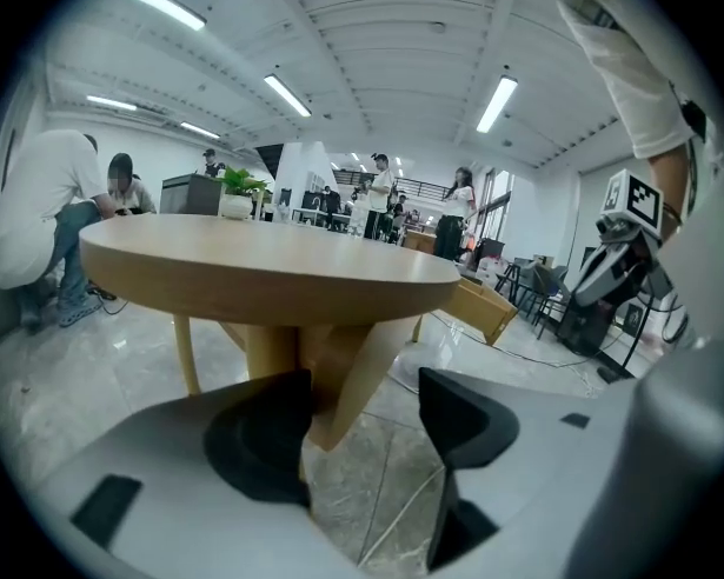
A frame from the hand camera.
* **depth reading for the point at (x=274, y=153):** 4.39 meters
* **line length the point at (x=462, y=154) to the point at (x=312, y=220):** 3.61 meters
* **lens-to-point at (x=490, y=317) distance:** 0.39 meters
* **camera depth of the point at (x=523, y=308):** 2.05 meters
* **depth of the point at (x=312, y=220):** 3.81 meters
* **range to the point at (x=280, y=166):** 4.12 meters
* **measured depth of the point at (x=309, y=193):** 4.04 meters
